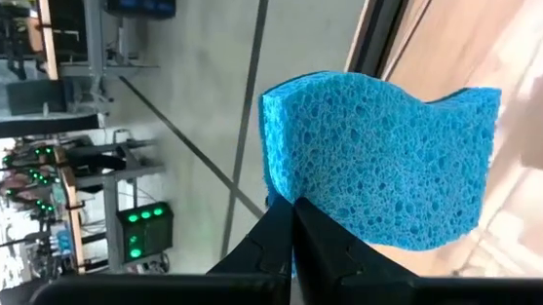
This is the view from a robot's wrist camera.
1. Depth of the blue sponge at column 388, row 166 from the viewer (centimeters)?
12.2
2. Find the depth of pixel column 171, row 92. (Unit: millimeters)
2867
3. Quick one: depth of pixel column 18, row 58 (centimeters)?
265.7
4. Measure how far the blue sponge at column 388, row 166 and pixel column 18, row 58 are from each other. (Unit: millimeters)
3478
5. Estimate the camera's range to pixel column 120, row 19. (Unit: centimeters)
273.1
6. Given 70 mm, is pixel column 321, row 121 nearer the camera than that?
no
